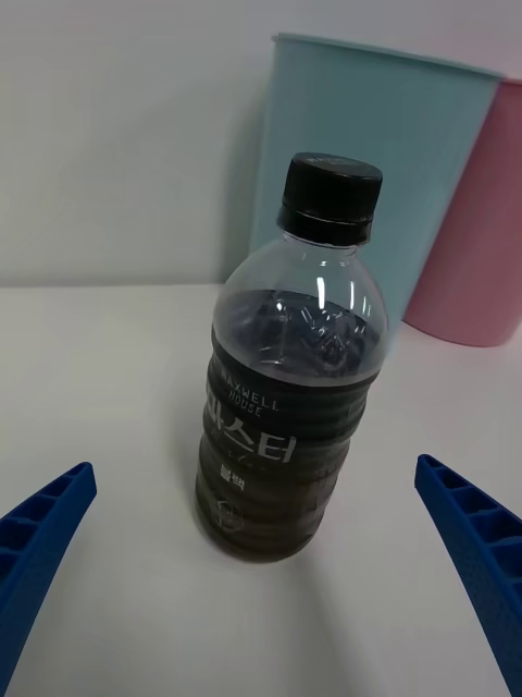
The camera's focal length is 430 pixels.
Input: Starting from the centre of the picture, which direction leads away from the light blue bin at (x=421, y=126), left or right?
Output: Left
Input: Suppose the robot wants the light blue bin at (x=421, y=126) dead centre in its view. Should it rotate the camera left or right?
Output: Right
